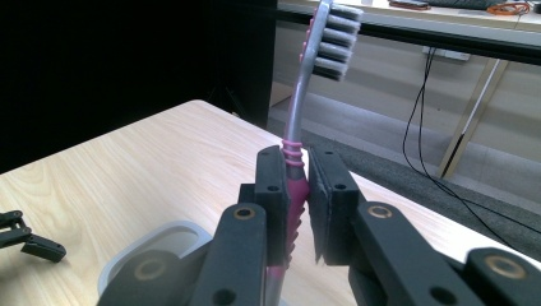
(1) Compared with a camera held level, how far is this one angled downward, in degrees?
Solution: 35
